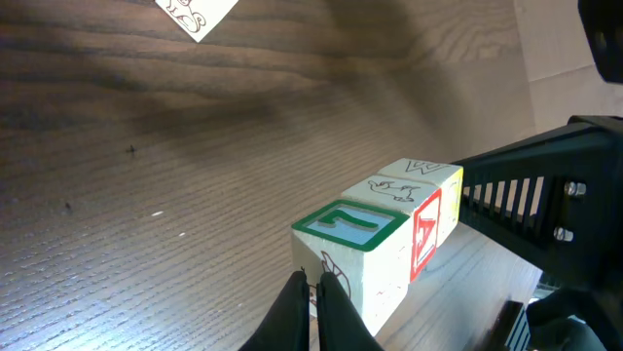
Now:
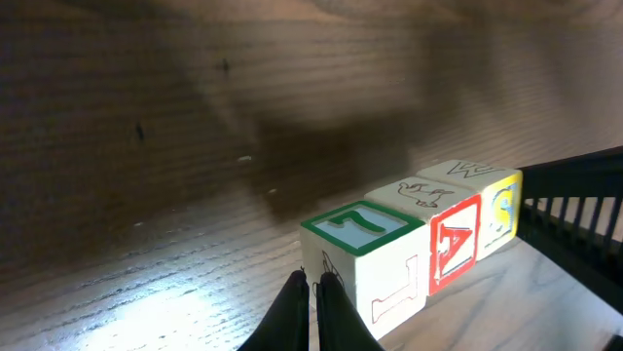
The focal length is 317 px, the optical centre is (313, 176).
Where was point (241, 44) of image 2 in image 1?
[143, 132]
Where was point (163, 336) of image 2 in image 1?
out of view
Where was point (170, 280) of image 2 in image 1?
[105, 316]
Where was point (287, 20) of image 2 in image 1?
[178, 109]
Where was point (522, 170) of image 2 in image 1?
moved
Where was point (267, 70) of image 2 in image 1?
[166, 147]
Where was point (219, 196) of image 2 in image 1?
[139, 245]
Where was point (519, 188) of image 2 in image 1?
moved
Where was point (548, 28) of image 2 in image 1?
[395, 76]
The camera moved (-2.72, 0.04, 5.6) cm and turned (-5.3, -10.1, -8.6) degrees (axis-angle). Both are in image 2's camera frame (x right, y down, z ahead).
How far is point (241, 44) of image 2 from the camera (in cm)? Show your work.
Match in image 1: (143, 132)
Lens distortion: small
Corrected for the turn = (143, 132) rotated by (5.3, 10.1, 8.6) degrees = (217, 86)
Disparity in y = 86 − 44 = 42 px
Pixels from centre = 86 − 176 = -90 px
Depth = (focal length × move down − pixels from centre × move ahead) / disparity = (317 × 0.04 − (-90) × 5.6) / 42 = (12.68 − (-504)) / 42 = 516.68 / 42 = 12.3 cm
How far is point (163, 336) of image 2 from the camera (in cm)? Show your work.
Match in image 1: out of view, so can't triangulate
Estimated depth ≈ 11.7 cm
